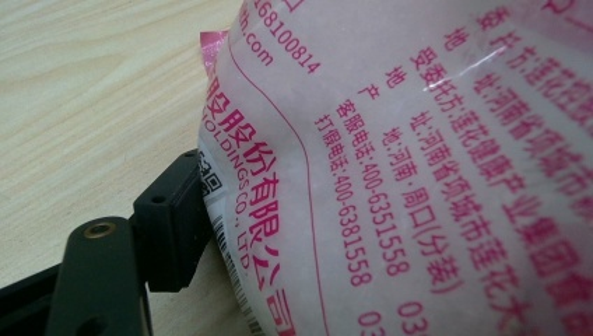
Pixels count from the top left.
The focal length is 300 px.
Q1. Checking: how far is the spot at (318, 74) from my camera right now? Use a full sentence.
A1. The camera's distance to the spot at (318, 74) comes out to 2.5 in.

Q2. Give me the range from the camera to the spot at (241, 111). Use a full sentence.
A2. In this image, the depth of the spot at (241, 111) is roughly 2.8 in.

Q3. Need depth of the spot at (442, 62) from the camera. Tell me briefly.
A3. The depth at the spot at (442, 62) is 2.1 in.

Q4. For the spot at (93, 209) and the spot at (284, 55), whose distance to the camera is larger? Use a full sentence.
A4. In terms of distance to the camera, between the spot at (93, 209) and the spot at (284, 55) the larger belongs to the spot at (93, 209).

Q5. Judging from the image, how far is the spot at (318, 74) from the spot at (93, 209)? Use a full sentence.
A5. The distance from the spot at (318, 74) to the spot at (93, 209) is 3.6 in.

